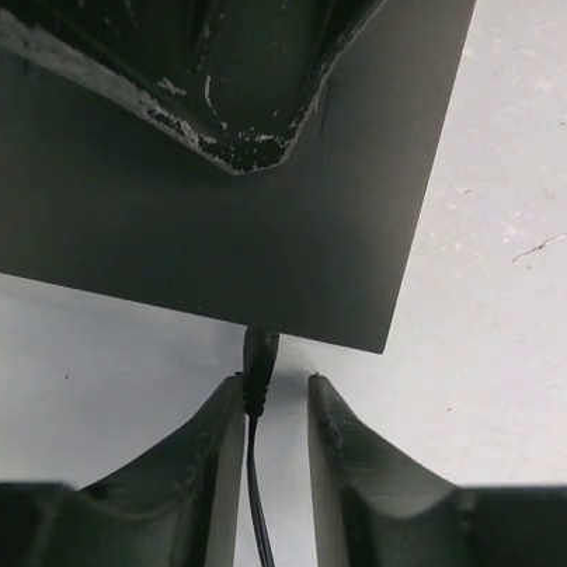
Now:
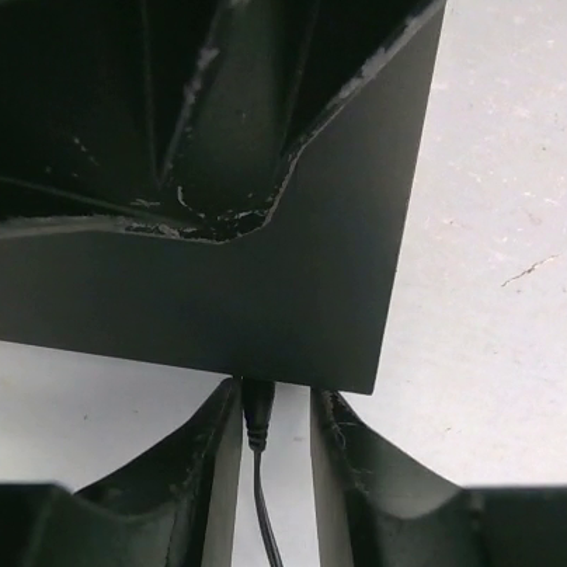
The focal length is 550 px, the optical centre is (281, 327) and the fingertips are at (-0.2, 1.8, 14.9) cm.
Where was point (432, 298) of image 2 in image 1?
[442, 268]
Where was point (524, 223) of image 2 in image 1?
[538, 198]
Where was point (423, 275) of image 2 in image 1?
[434, 244]
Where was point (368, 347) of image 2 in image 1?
[383, 303]
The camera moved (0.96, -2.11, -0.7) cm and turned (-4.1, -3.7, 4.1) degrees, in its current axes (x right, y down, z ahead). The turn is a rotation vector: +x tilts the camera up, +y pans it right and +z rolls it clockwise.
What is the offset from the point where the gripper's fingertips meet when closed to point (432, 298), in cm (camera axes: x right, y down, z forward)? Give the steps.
In image 1: (442, 268)
Lens distortion: small
Without the rotation = (442, 268) rotated by (4.1, 3.7, -4.1) degrees = (477, 213)
Parallax in y = 213 - 298 = -85 px
Pixels from centre = 213 - 327 = -114 px
Depth = (focal length * move down - pixels from centre * move ahead) / parallax = (550 * (-2.11) - (-114) * (-0.7)) / (-85) = (-1160.5 - 79.8) / (-85) = -1240.3 / (-85) = 14.6 cm
Right of the camera = (x - centre x) * depth / focal length = (432 - 281) * 14.6 / 550 = 4.0 cm
Down from the camera = (y - centre y) * depth / focal length = (298 - 327) * 14.6 / 550 = -0.8 cm
From the fingertips = (right, down, depth) - fingertips = (4.0, -0.8, 14.6) - (-0.2, 1.8, 14.9) = (4.2, -2.6, -0.3) cm
Is that point where the fingertips would close? no
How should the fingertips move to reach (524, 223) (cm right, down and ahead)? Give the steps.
In image 1: (538, 198)
Lens distortion: small
Without the rotation = (538, 198) rotated by (4.1, 3.7, -4.1) degrees = (577, 130)
Parallax in y = 130 - 223 = -93 px
Pixels from centre = 130 - 327 = -197 px
Depth = (focal length * move down - pixels from centre * move ahead) / parallax = (550 * (-2.11) - (-197) * (-0.7)) / (-93) = (-1160.5 - 137.9) / (-93) = -1298.4 / (-93) = 14.0 cm
Right of the camera = (x - centre x) * depth / focal length = (524 - 281) * 14.0 / 550 = 6.2 cm
Down from the camera = (y - centre y) * depth / focal length = (223 - 327) * 14.0 / 550 = -2.6 cm
From the fingertips = (right, down, depth) - fingertips = (6.2, -2.6, 14.0) - (-0.2, 1.8, 14.9) = (6.4, -4.4, -0.9) cm
Is that point where the fingertips would close? no
